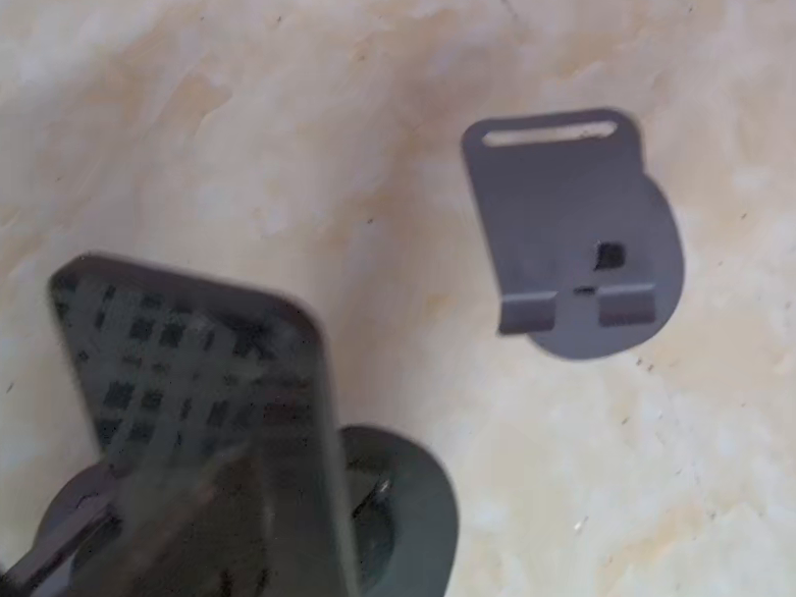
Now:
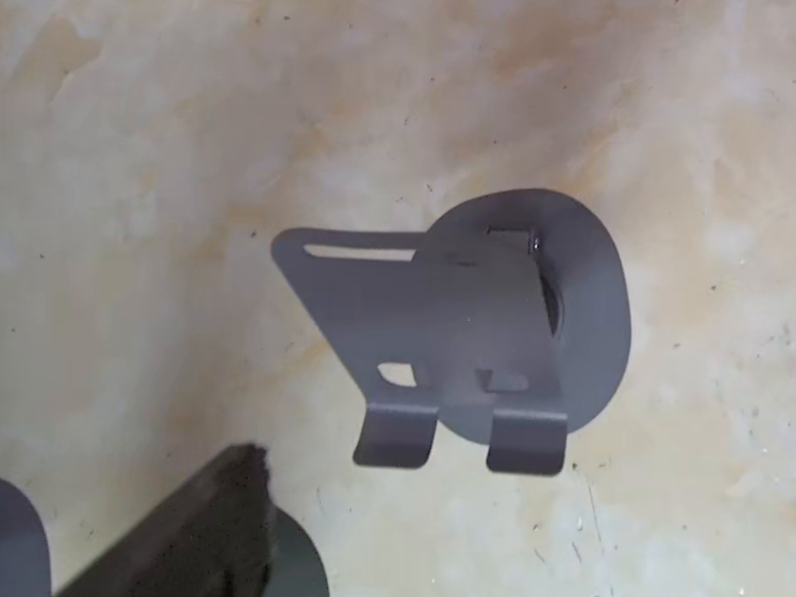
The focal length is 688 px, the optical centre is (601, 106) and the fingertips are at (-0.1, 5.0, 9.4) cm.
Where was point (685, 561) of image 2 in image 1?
[747, 431]
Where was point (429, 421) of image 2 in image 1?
[550, 304]
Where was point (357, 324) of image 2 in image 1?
[512, 206]
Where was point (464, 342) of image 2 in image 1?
[592, 218]
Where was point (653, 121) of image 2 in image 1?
[683, 98]
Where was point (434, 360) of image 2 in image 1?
[558, 247]
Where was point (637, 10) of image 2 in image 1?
[661, 20]
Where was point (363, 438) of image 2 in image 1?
[502, 322]
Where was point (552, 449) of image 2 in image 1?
[647, 314]
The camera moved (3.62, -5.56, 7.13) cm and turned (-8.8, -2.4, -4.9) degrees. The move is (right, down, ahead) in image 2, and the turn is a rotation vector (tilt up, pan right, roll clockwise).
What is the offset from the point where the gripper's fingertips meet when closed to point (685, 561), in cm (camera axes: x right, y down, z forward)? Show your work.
Same point in image 1: (747, 431)
Lens distortion: small
With the camera's turn undone = (747, 431) rotated by (8.8, 2.4, 4.9) degrees = (745, 324)
Shift in y = 324 - 561 = -237 px
Pixels from centre = 324 - 106 = 218 px
Depth = (focal length * move down - pixels from centre * move ahead) / shift = (688 * (-5.56) - 218 * 7.13) / (-237) = (-3825.28 - 1554.34) / (-237) = -5379.62 / (-237) = 22.7 cm
Right of the camera: about 2.8 cm
Down from the camera: about 14.1 cm
Offset = (right, down, depth) - fingertips = (2.8, 14.1, 22.7) - (-0.1, 5.0, 9.4) = (2.9, 9.1, 13.3) cm
Would closing now pinch that exact spot? no
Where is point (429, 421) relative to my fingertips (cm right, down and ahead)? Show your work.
Same point in image 1: (550, 304)
Lens distortion: small
With the camera's turn undone = (550, 304) rotated by (8.8, 2.4, 4.9) degrees = (568, 190)
Shift in y = 190 - 421 = -231 px
Pixels from centre = 190 - 106 = 84 px
Depth = (focal length * move down - pixels from centre * move ahead) / shift = (688 * (-5.56) - 84 * 7.13) / (-231) = (-3825.28 - 598.92) / (-231) = -4424.2 / (-231) = 19.2 cm
Right of the camera: about -4.8 cm
Down from the camera: about 8.2 cm
Offset = (right, down, depth) - fingertips = (-4.8, 8.2, 19.2) - (-0.1, 5.0, 9.4) = (-4.7, 3.2, 9.8) cm
Would closing now pinch that exact spot? no
